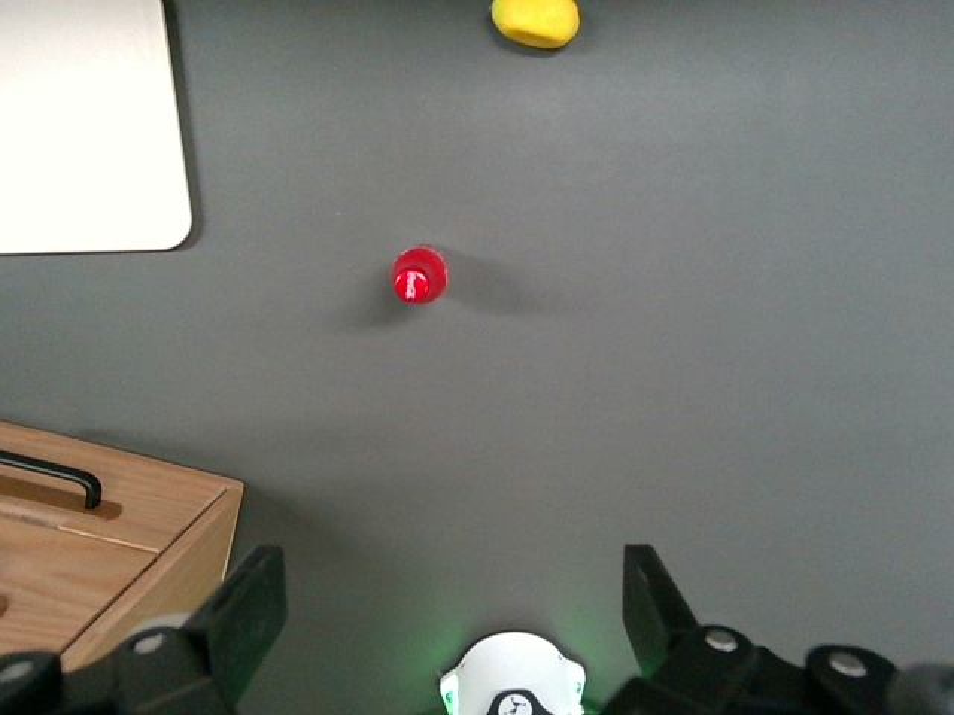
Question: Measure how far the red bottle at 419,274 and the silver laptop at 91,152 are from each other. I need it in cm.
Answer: 39.3 cm

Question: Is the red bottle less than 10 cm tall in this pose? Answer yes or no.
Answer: No

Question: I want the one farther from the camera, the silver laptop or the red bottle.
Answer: The silver laptop

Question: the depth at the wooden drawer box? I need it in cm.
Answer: 47.9 cm

